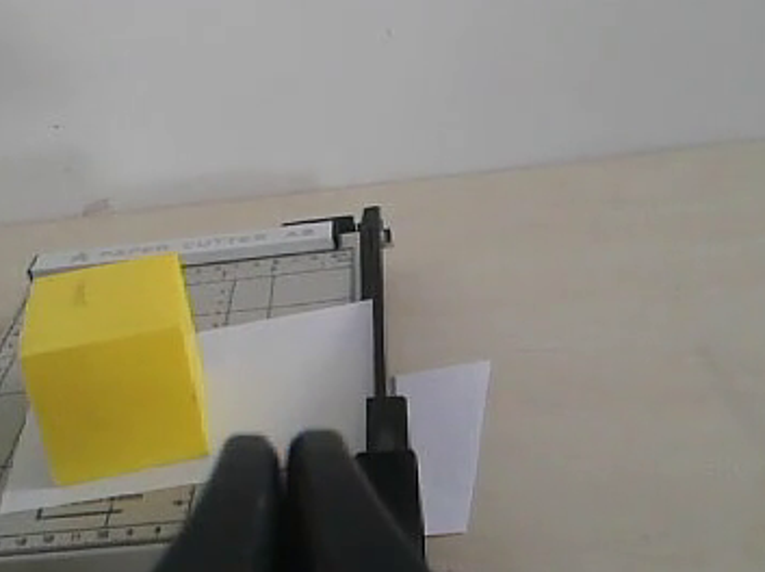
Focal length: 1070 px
the yellow cube near 109,349_width: 63 millimetres.
